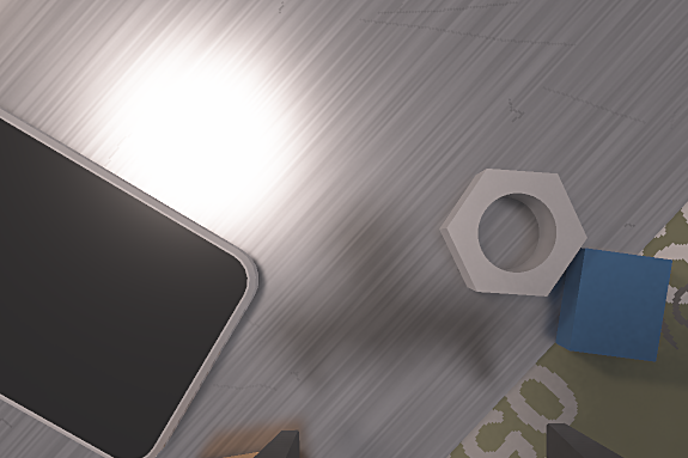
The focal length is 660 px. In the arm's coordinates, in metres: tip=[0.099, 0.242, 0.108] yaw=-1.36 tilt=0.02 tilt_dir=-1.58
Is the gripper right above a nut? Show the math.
Nut: at (549, 219)
Spot straight below the gripper: (411, 402)
Error right in the image ≈ 0.038 m
Error up in the image ≈ 0.051 m
Image right, in the arm's axes = (cos(yaw), sin(yaw)) = (cos(-1.36), sin(-1.36)) = (0.209, -0.978)
Image up, in the arm's axes = (-sin(yaw), cos(yaw)) = (0.978, 0.209)
Move = error right × image right + error up × image up = 0.038 × (0.209, -0.978) + 0.051 × (0.978, 0.209) = (0.058, -0.027) m
Goal = tip + move = (0.099, 0.242) + (0.058, -0.027) = (0.157, 0.215) m
Length of the move = √(0.058² + (-0.027)²) = 0.064 m
Lined up (within 0.02 m)? 0.064 ≥ 0.02, so no
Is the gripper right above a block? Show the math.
Block: at (614, 304)
Spot straight below the gripper: (411, 402)
Error right in the image ≈ 0.055 m
Error up in the image ≈ 0.028 m
Image right, in the arm's axes = (cos(yaw), sin(yaw)) = (cos(-1.36), sin(-1.36)) = (0.209, -0.978)
Image up, in the arm's axes = (-sin(yaw), cos(yaw)) = (0.978, 0.209)
Move = error right × image right + error up × image up = 0.055 × (0.209, -0.978) + 0.028 × (0.978, 0.209) = (0.039, -0.048) m
Goal = tip + move = (0.099, 0.242) + (0.039, -0.048) = (0.138, 0.194) m
Length of the move = √(0.039² + (-0.048)²) = 0.062 m
Lined up (within 0.02 m)? 0.062 ≥ 0.02, so no
